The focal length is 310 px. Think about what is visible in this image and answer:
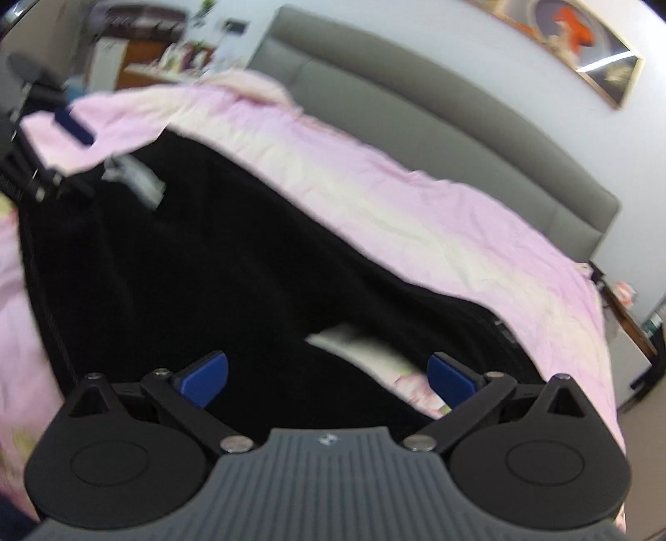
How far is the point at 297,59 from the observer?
1132 millimetres

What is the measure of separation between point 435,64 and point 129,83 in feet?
5.00

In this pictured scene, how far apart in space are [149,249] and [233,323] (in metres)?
0.14

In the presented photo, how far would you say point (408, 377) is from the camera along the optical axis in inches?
13.00

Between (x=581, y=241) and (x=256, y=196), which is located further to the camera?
(x=581, y=241)

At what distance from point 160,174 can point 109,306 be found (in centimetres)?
26.4

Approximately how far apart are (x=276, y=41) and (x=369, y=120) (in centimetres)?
64.5

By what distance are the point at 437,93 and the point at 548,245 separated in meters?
0.73

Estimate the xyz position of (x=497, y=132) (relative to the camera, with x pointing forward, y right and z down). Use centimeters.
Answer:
(102.7, 67.7, -59.7)

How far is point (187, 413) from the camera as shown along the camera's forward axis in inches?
2.66

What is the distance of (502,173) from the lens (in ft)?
3.44

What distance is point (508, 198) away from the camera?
1057 millimetres

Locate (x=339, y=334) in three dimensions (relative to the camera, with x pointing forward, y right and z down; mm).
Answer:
(339, 11, 60)

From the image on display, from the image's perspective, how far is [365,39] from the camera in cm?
104.9

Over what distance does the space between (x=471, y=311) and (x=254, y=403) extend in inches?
15.03

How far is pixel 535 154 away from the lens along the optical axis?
1003 mm

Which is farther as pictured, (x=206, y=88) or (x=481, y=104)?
(x=481, y=104)

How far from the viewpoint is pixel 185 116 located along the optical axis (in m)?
0.68

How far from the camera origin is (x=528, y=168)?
3.371 ft

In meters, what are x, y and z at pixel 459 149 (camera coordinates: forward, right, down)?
(1.071, 0.507, -0.509)

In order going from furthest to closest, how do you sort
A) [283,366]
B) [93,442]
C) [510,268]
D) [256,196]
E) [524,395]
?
[510,268], [256,196], [283,366], [524,395], [93,442]

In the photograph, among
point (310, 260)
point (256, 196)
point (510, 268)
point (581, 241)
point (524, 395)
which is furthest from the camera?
point (581, 241)

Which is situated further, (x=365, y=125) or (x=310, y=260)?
(x=365, y=125)
